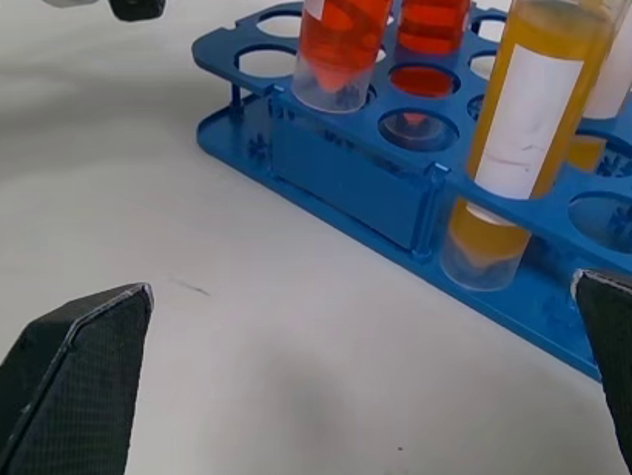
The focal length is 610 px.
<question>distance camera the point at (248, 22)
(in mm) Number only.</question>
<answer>265</answer>
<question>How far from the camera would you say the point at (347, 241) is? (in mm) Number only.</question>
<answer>234</answer>
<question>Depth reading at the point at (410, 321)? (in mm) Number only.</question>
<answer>206</answer>
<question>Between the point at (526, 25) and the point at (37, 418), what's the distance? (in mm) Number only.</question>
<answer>147</answer>
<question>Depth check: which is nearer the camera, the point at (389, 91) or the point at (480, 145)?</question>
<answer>point at (480, 145)</answer>
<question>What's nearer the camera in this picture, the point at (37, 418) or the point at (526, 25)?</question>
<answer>point at (37, 418)</answer>
